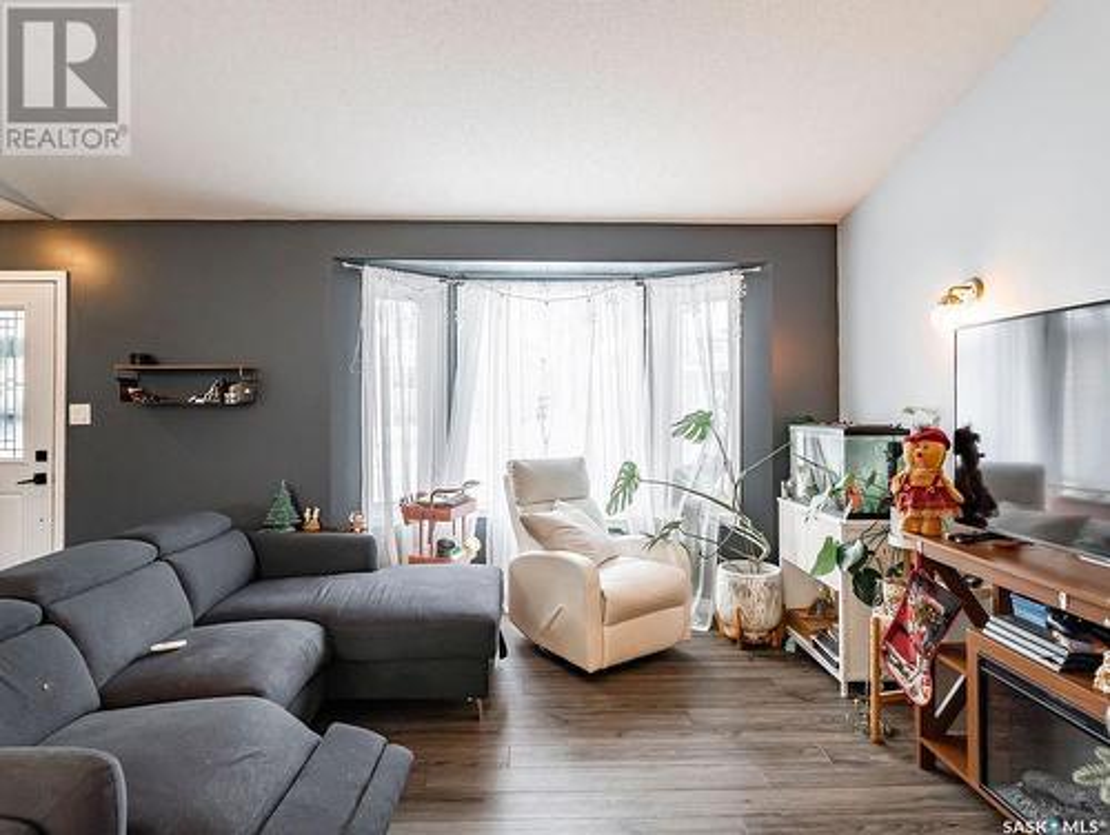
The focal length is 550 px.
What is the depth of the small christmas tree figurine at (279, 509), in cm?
301.6
